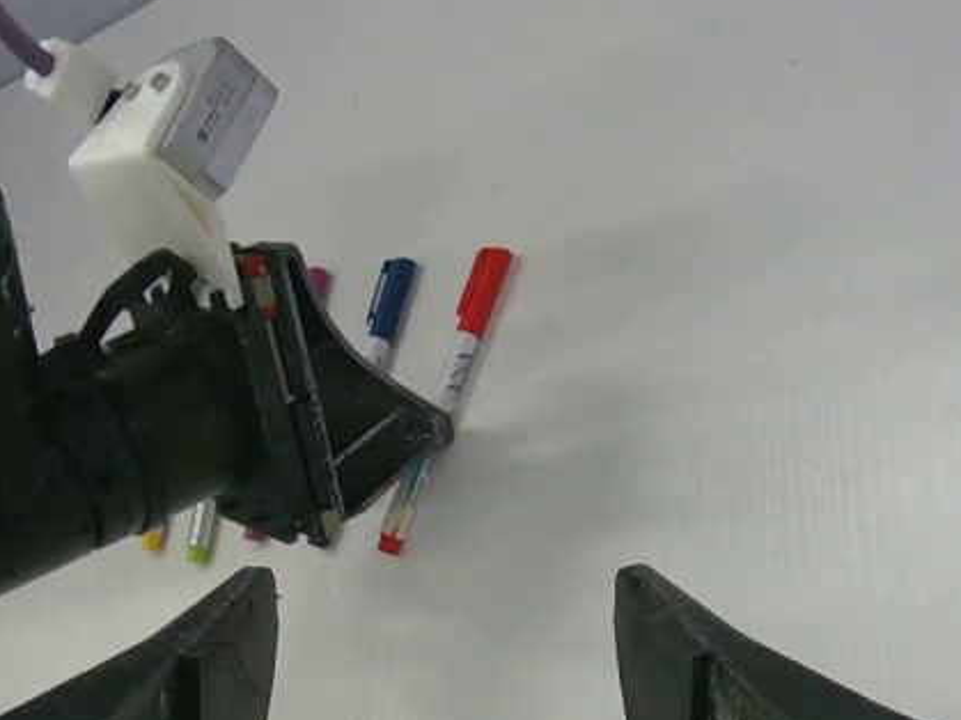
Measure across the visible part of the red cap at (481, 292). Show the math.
Actual span ≈ 3.9 cm
Endpoints: (467, 330), (498, 249)
Apparent span = sqrt((498 - 467)^2 + (330 - 249)^2) = 87 px
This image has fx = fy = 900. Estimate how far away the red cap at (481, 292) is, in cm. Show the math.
Depth = focal length * actual span / apparent span = 900 * 3.9 / 87 = 40.3 cm
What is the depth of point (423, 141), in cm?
45.0
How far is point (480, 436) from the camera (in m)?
0.378
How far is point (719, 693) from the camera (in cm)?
9.2
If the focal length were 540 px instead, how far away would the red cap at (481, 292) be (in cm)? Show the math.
Depth = focal length * actual span / apparent span = 540 * 3.9 / 87 = 24.2 cm
